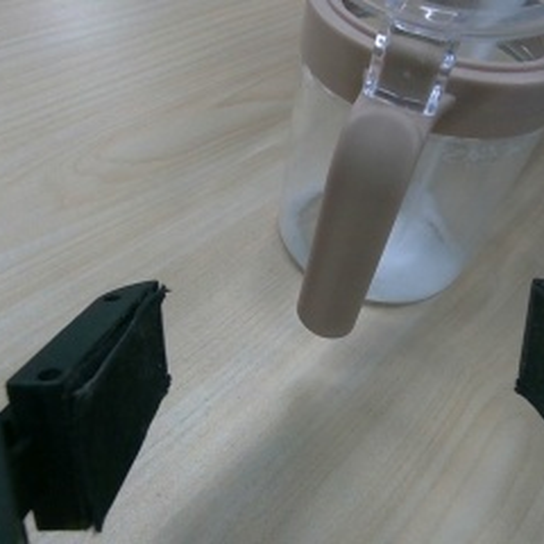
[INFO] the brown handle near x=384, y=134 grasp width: 1.7 cm
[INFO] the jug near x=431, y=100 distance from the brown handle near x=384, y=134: 1.3 cm
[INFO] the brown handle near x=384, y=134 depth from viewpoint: 10.1 cm
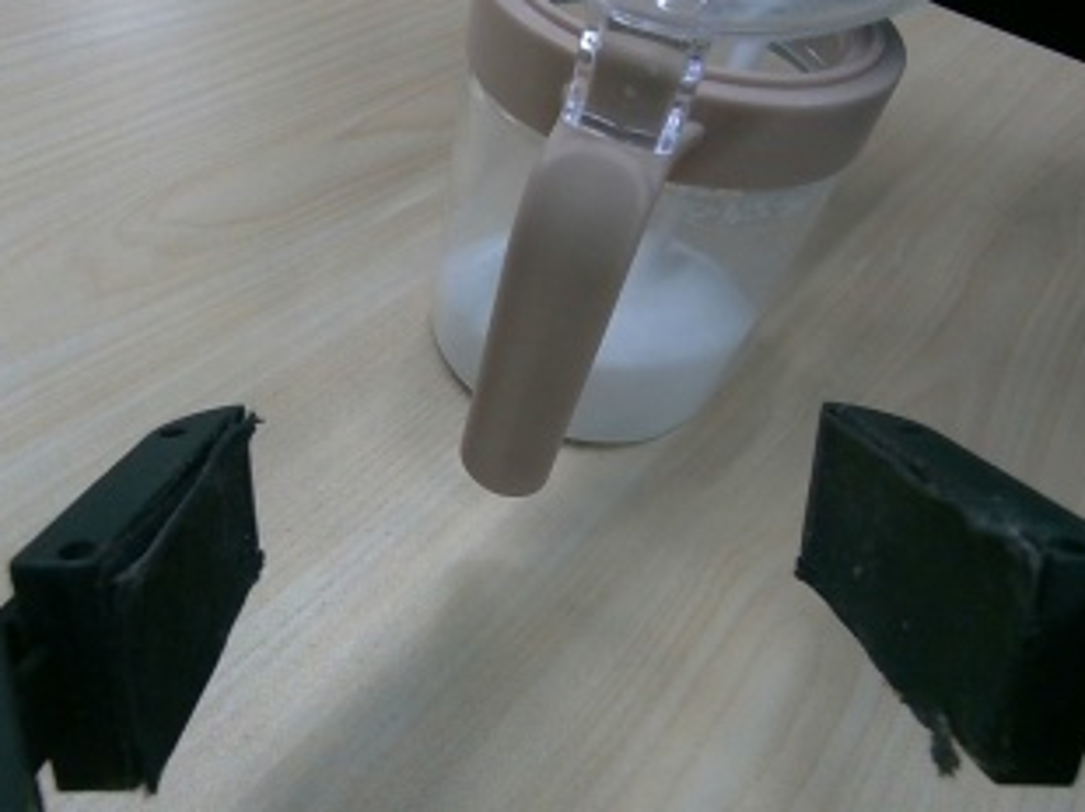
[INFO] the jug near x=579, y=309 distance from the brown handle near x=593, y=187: 1.8 cm
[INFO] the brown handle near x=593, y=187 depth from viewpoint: 10.2 cm
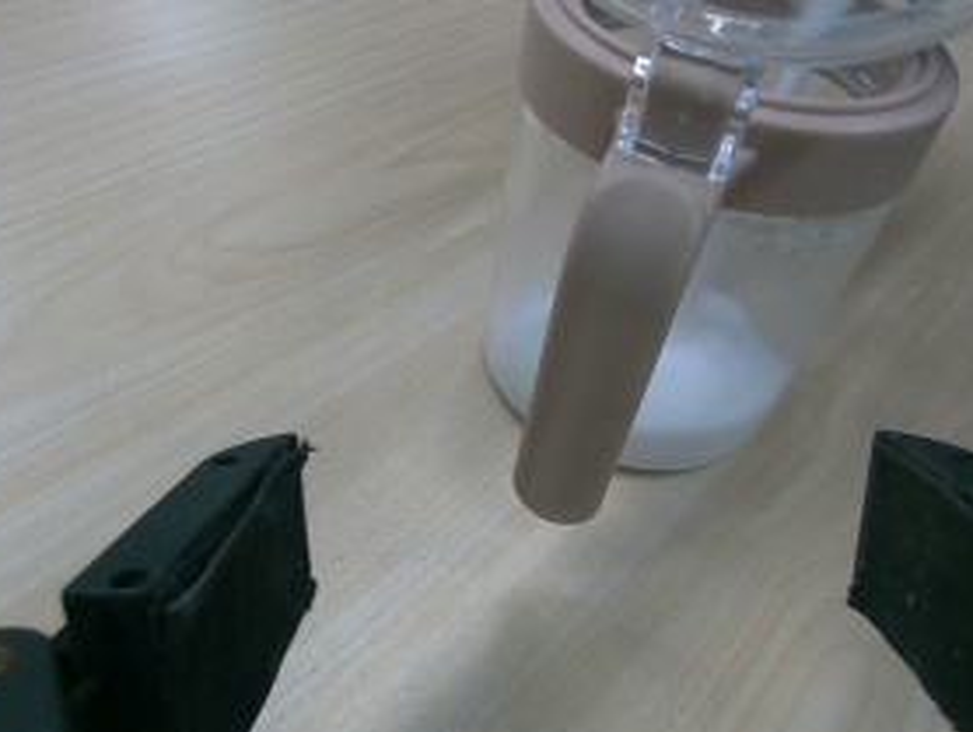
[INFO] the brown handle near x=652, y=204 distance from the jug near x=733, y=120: 1.5 cm
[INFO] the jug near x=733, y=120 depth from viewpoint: 10.0 cm
